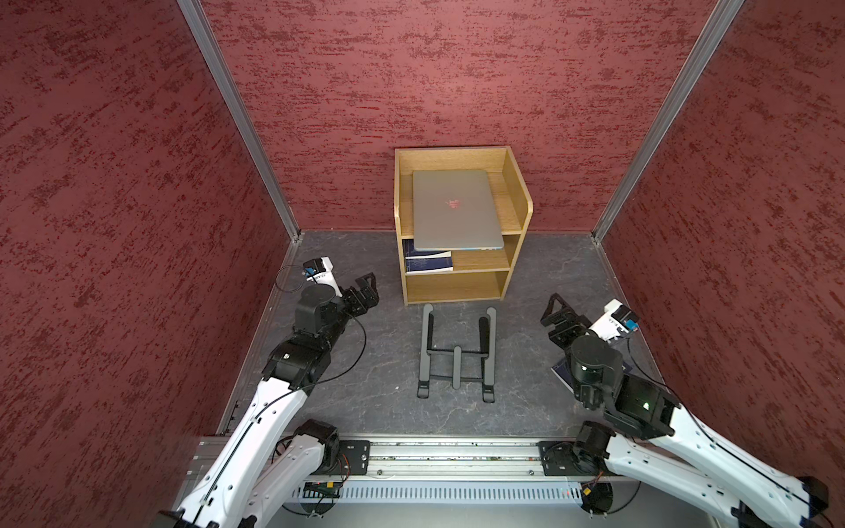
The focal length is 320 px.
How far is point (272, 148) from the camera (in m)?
1.00
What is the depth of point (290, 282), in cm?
109.3
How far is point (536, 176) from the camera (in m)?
1.07
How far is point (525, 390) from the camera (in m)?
0.87
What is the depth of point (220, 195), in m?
0.84
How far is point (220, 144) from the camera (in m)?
0.84
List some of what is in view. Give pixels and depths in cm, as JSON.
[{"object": "white perforated cable tray", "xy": [310, 492], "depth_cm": 73.7}, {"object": "black laptop stand", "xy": [457, 366], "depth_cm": 86.2}]
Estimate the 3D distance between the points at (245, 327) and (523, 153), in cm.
100.9
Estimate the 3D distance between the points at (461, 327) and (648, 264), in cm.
61.7
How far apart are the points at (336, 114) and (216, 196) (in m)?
0.39
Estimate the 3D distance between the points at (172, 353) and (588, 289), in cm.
115.9
